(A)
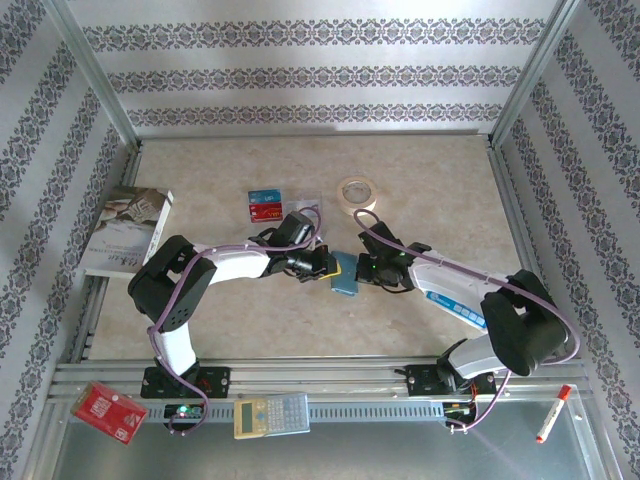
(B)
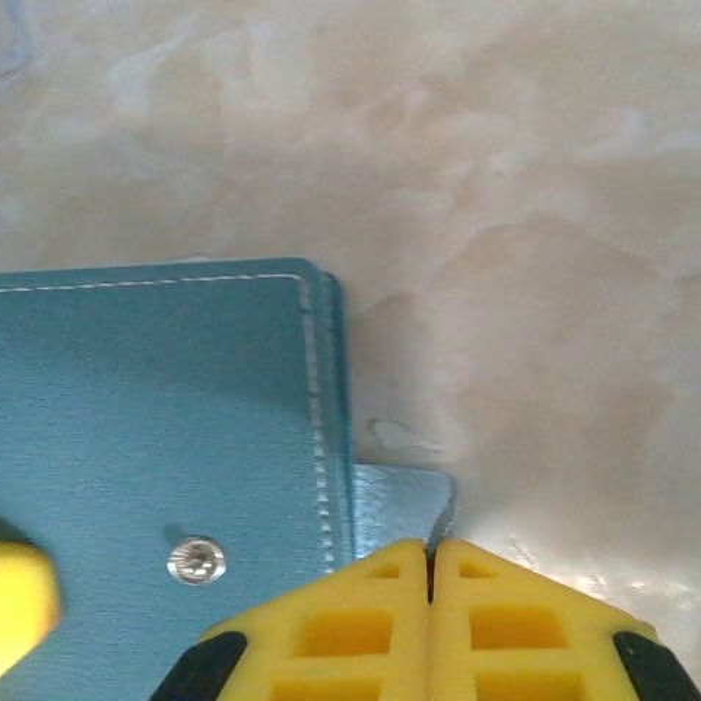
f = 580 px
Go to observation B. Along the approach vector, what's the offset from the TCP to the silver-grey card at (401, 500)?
3.1 cm
